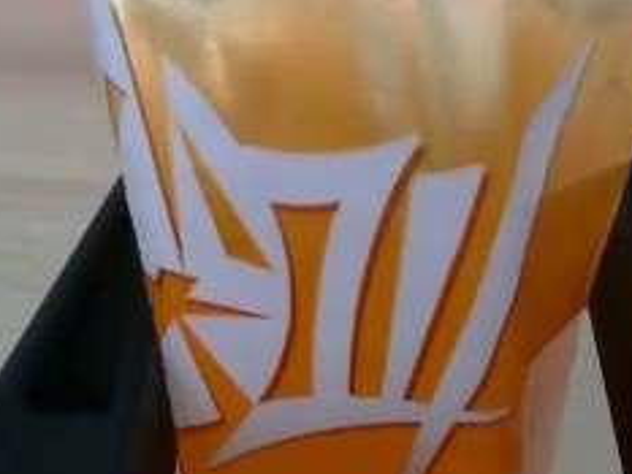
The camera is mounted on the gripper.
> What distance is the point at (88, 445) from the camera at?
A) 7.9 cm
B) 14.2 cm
A)
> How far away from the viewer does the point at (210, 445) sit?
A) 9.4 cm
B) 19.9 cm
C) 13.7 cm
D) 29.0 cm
A)
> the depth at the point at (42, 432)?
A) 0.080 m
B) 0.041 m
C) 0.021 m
A)
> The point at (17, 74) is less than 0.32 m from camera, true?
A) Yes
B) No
B)
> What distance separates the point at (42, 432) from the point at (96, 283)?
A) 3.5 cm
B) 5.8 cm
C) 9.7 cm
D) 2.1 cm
D)
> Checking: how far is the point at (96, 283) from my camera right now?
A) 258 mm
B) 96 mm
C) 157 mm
B)
